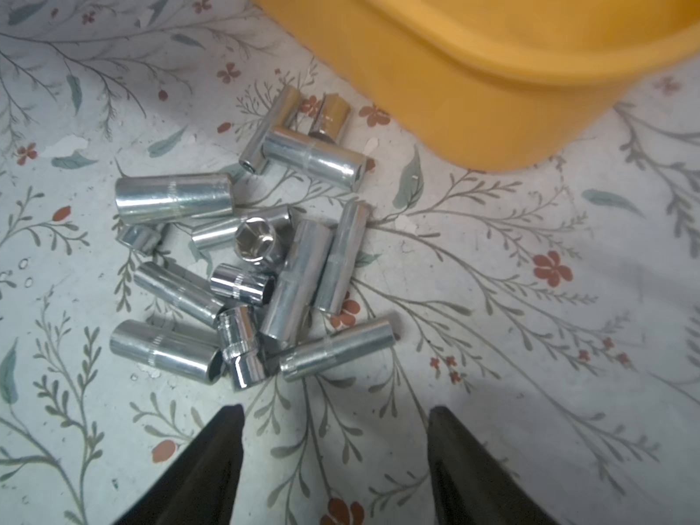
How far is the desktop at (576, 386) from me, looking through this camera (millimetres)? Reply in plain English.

The z-distance from the camera to the desktop at (576, 386) is 111 mm.

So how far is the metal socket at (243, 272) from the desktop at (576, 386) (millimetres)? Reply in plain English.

The distance from the metal socket at (243, 272) to the desktop at (576, 386) is 139 mm.

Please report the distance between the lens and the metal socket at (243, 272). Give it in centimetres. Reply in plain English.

The metal socket at (243, 272) has a depth from the camera of 13.1 cm.

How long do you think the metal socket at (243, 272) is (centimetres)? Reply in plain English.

The actual length of the metal socket at (243, 272) is close to 2.9 cm.

